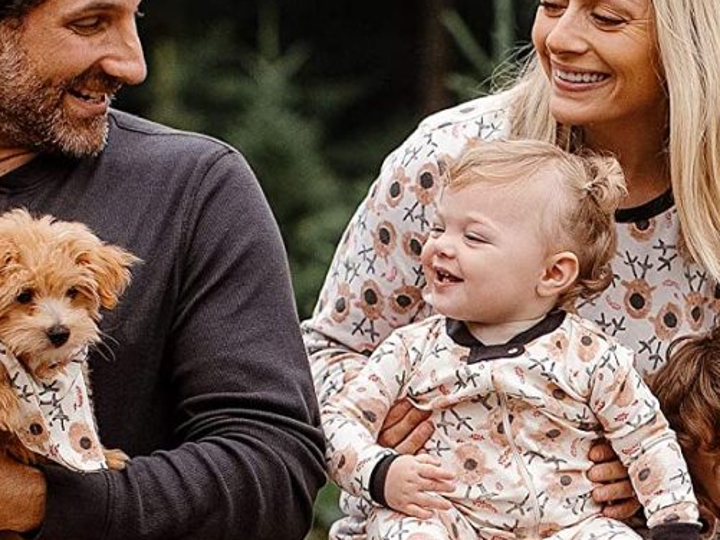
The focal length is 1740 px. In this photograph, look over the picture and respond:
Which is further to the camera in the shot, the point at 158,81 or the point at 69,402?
the point at 158,81

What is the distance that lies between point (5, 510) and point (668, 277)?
4.64ft

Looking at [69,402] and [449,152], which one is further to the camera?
[449,152]

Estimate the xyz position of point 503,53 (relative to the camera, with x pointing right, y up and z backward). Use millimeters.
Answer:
(399, 601, -4842)

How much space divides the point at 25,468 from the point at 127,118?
0.80 meters

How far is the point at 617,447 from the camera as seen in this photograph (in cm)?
318

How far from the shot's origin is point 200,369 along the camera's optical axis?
309 centimetres

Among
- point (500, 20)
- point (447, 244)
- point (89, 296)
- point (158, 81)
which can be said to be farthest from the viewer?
point (158, 81)

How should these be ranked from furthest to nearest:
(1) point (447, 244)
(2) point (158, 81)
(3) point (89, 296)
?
(2) point (158, 81), (1) point (447, 244), (3) point (89, 296)

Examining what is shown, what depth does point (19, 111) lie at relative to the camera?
312cm

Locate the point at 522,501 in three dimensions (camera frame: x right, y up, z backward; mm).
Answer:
(295, -422, -3159)

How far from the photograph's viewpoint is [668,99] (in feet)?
11.2

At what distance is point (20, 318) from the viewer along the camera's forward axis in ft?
8.68

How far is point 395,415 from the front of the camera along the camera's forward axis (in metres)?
3.29

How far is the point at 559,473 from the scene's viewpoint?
317 cm

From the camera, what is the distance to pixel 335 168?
1695 centimetres

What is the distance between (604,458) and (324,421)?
534mm

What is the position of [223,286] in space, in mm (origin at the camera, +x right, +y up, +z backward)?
(-247, -30, -3138)

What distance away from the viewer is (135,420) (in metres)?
3.12

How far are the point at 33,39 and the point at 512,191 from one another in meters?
0.91

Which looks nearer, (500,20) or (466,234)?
(466,234)

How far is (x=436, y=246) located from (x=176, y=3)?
1504cm

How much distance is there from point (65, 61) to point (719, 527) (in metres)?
1.56
